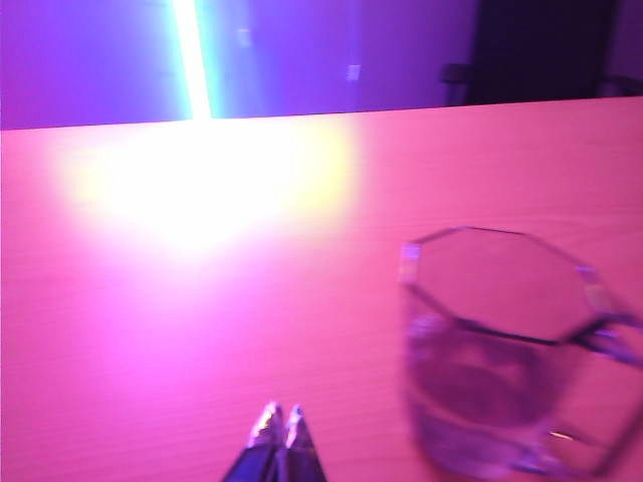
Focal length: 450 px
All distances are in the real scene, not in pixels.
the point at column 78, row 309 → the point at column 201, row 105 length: 1535 mm.
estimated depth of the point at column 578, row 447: 241 mm.
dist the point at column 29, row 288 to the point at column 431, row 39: 1787 mm.
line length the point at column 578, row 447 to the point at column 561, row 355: 112 mm.
